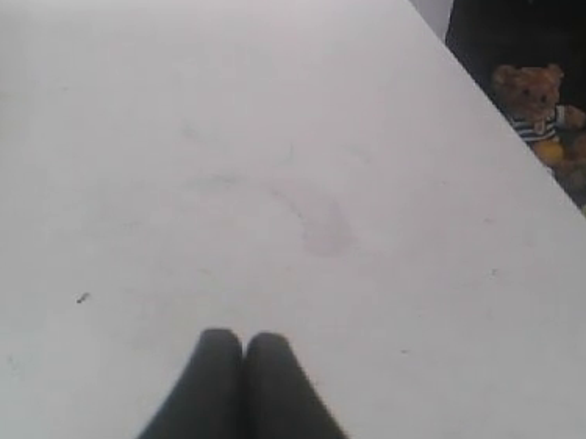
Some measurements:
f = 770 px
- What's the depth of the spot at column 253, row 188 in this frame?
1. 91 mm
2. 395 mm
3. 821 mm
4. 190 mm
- 2
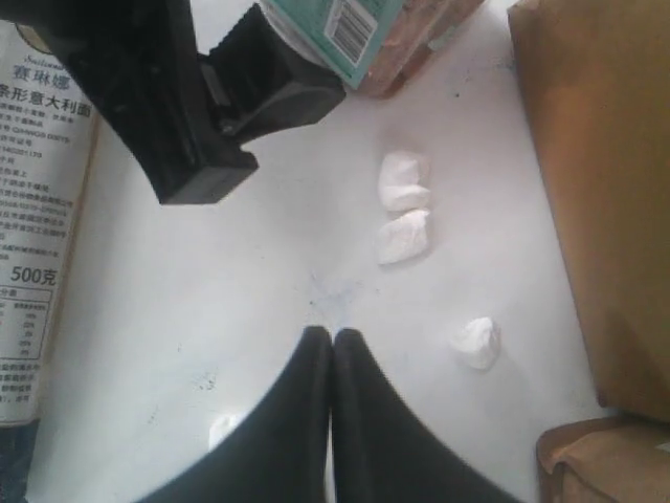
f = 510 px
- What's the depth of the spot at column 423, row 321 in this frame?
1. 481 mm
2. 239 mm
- 2
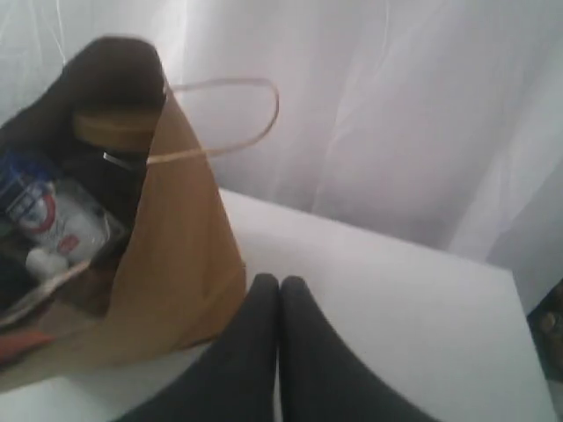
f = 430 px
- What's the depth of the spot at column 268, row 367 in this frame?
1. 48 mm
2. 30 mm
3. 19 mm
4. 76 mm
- 4
